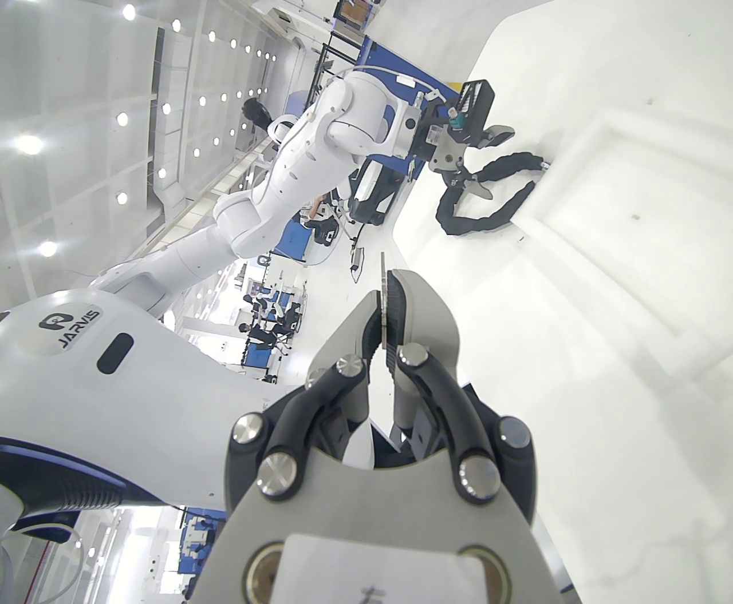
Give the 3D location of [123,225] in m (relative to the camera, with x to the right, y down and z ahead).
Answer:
(-3.941, -0.999, 4.041)

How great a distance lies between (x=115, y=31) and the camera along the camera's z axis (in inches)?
112.07

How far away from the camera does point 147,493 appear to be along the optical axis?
342 mm

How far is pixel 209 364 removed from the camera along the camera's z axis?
45.1 cm

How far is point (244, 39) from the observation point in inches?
209.11

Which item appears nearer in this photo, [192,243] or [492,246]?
[492,246]

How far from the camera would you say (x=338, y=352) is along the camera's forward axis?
95 millimetres

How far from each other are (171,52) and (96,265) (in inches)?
131.69

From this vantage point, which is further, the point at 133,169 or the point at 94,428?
the point at 133,169

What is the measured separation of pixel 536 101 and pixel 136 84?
530.0 cm

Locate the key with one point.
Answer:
[383, 276]

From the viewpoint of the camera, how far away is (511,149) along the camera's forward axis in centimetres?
47.4

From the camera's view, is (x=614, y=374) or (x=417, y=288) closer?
(x=417, y=288)

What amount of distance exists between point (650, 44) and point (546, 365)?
400 mm

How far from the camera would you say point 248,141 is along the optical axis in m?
6.03

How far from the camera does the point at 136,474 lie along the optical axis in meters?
0.32

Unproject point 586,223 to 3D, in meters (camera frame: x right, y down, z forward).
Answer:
(0.238, -0.075, 0.307)

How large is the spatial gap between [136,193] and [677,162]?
5807mm
